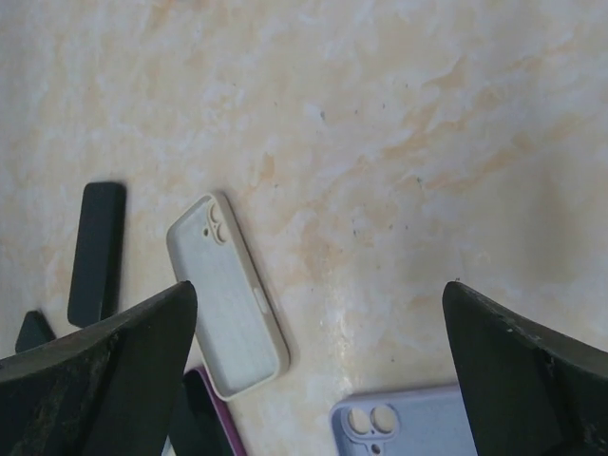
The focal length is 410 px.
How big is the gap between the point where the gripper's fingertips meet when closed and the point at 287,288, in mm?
146

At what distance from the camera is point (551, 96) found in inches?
7.79

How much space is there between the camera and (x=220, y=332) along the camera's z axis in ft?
1.079

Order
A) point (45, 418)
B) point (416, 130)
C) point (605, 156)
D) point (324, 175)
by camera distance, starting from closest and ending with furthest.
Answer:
point (45, 418) < point (605, 156) < point (416, 130) < point (324, 175)

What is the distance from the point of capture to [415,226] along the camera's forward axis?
0.238 m

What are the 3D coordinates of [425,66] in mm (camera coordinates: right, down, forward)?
(72, -95, 238)

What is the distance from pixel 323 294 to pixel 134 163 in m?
0.244

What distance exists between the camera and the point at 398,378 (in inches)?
9.49

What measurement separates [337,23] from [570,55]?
0.478 feet

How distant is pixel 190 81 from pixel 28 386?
337mm

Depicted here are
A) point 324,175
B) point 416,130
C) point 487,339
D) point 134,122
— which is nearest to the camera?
point 487,339

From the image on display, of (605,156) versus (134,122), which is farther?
(134,122)

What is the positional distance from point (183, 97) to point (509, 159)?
27.6cm

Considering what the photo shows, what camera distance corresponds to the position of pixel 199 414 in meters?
0.328

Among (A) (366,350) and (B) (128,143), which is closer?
(A) (366,350)

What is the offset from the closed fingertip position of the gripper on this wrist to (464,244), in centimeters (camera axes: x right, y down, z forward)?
(8.2, -1.2, 7.2)

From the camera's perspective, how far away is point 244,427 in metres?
0.312

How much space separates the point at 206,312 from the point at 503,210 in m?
0.238

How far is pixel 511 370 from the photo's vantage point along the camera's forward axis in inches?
3.60

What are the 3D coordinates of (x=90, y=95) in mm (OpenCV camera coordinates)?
(-231, -144, 459)

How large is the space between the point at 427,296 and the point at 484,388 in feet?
0.417

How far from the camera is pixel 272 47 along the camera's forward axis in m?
0.308

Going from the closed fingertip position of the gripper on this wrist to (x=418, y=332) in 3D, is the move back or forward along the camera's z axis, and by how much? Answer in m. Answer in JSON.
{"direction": "forward", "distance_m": 0.086}

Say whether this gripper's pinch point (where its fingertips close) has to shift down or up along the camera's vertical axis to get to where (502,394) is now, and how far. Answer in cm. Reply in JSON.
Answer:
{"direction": "down", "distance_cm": 1.9}

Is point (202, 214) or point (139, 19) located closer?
point (202, 214)

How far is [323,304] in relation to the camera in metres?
0.274

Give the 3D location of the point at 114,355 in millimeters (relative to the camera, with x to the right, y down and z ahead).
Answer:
(-41, 28, 92)
